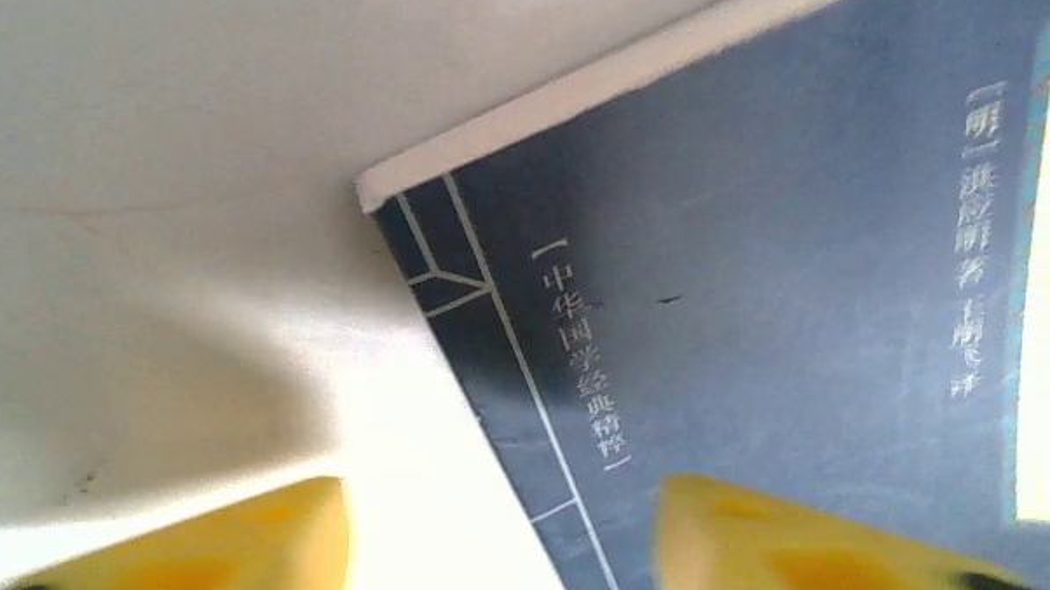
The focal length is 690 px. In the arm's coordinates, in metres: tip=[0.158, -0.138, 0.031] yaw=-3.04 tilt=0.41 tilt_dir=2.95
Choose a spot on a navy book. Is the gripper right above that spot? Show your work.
Navy book: at (749, 273)
Where the gripper would land: (464, 431)
Offset right in the image ≈ 0.040 m
Offset up in the image ≈ 0.025 m
Image right, in the arm's axes = (cos(yaw), sin(yaw)) = (cos(-3.04), sin(-3.04)) = (-0.995, -0.101)
Image up, in the arm's axes = (-sin(yaw), cos(yaw)) = (0.101, -0.995)
Move = offset right × image right + offset up × image up = 0.040 × (-0.995, -0.101) + 0.025 × (0.101, -0.995) = (-0.037, -0.029) m
New position = tip + move = (0.158, -0.138) + (-0.037, -0.029) = (0.121, -0.167) m
Distance to move = √((-0.037)² + (-0.029)²) = 0.047 m
Lined up (within 0.02 m)? 0.047 ≥ 0.02, so no
